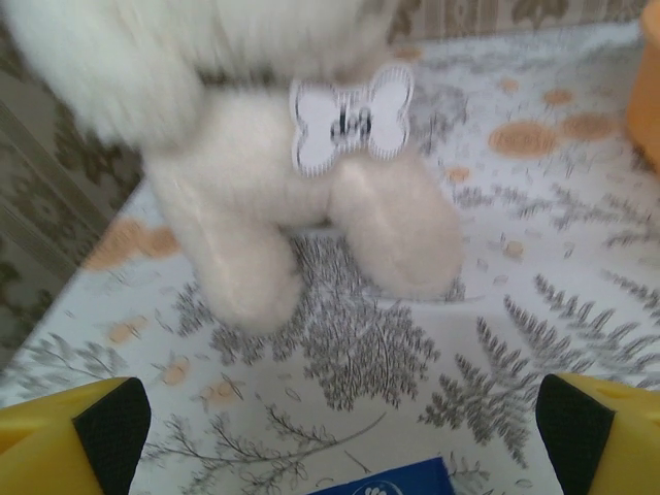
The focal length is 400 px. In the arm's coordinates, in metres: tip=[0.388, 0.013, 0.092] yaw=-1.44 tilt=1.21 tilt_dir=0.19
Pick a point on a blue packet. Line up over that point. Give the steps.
Blue packet: at (402, 480)
Spot straight below the gripper: (375, 479)
Error right in the image ≈ 0.011 m
Error up in the image ≈ -0.007 m
Image right, in the arm's axes = (cos(yaw), sin(yaw)) = (cos(-1.44), sin(-1.44)) = (0.130, -0.991)
Image up, in the arm's axes = (-sin(yaw), cos(yaw)) = (0.991, 0.130)
Move = error right × image right + error up × image up = 0.011 × (0.130, -0.991) + (-0.007) × (0.991, 0.130) = (-0.006, -0.012) m
Goal = tip + move = (0.388, 0.013) + (-0.006, -0.012) = (0.382, 0.001) m
Length of the move = √((-0.006)² + (-0.012)²) = 0.013 m
Already lined up (within 0.02 m)? 0.013 < 0.02, so yes
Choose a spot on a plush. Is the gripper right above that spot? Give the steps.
Plush: at (309, 186)
Spot straight below the gripper: (375, 479)
Error right in the image ≈ -0.012 m
Error up in the image ≈ 0.092 m
Image right, in the arm's axes = (cos(yaw), sin(yaw)) = (cos(-1.44), sin(-1.44)) = (0.130, -0.991)
Image up, in the arm's axes = (-sin(yaw), cos(yaw)) = (0.991, 0.130)
Move = error right × image right + error up × image up = -0.012 × (0.130, -0.991) + 0.092 × (0.991, 0.130) = (0.090, 0.024) m
Goal = tip + move = (0.388, 0.013) + (0.090, 0.024) = (0.478, 0.037) m
Length of the move = √(0.090² + 0.024²) = 0.093 m
Lined up (within 0.02 m)? 0.093 ≥ 0.02, so no
